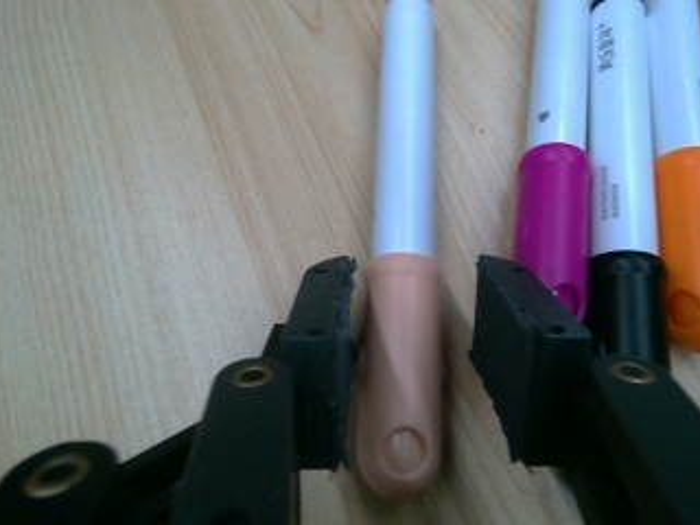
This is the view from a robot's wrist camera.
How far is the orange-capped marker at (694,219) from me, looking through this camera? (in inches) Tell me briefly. The camera sees the orange-capped marker at (694,219) at a depth of 4.0 in.
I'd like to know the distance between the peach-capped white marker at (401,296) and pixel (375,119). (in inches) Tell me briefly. The peach-capped white marker at (401,296) and pixel (375,119) sit about 2.7 in from each other.
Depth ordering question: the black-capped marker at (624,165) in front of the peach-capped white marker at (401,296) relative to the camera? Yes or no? No
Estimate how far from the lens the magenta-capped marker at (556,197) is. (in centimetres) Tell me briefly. The magenta-capped marker at (556,197) lies at roughly 10.6 cm from the camera.
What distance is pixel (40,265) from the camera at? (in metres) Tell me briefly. The distance from the camera to pixel (40,265) is 0.124 m.
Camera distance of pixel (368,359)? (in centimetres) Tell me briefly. Relative to the camera, pixel (368,359) sits at a depth of 8.5 cm.
